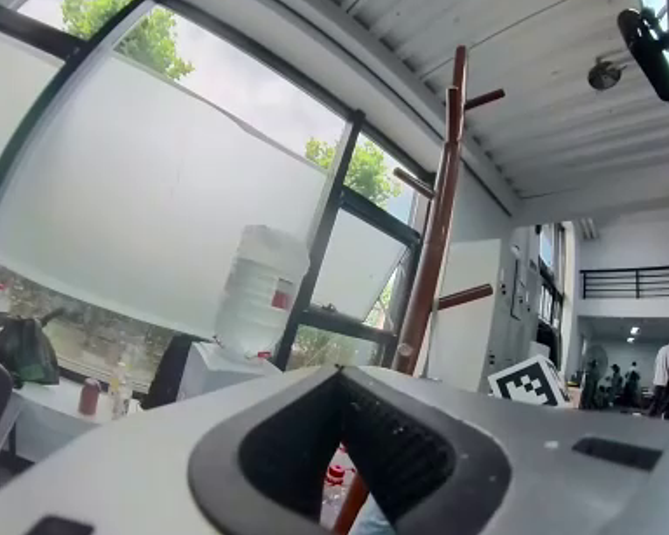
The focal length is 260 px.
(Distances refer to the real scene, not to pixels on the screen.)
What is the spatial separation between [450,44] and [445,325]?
1.932 meters

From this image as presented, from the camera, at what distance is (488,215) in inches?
94.47

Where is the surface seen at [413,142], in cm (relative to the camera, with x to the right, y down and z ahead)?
(66.1, -103.4, 197.8)

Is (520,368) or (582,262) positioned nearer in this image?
(520,368)

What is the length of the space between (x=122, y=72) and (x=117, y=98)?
0.174 meters

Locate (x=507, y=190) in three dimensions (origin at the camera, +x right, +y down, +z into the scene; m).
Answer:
(1.926, -0.816, 2.518)

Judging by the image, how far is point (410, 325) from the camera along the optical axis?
0.358 m

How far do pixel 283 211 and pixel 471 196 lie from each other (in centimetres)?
172.6

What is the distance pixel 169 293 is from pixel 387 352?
61.68 inches

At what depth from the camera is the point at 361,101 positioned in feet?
5.610

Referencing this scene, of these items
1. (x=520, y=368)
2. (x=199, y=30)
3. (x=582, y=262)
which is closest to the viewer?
(x=520, y=368)

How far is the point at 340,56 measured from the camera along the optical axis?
1387 mm

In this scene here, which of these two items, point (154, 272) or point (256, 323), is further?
point (154, 272)

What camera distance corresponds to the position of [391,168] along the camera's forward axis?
2.120m

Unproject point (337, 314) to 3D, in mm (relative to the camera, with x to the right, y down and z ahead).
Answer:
(17, 314, 1748)

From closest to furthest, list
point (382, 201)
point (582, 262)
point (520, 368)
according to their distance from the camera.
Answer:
point (520, 368), point (382, 201), point (582, 262)

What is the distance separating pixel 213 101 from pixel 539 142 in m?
2.596

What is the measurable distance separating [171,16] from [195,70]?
0.477 metres

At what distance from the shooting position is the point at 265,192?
4.942 feet

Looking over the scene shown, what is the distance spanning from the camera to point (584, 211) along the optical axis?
2036 mm

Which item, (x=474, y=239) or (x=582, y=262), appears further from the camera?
(x=582, y=262)

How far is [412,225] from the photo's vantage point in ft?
7.337

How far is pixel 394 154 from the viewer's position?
6.834 feet
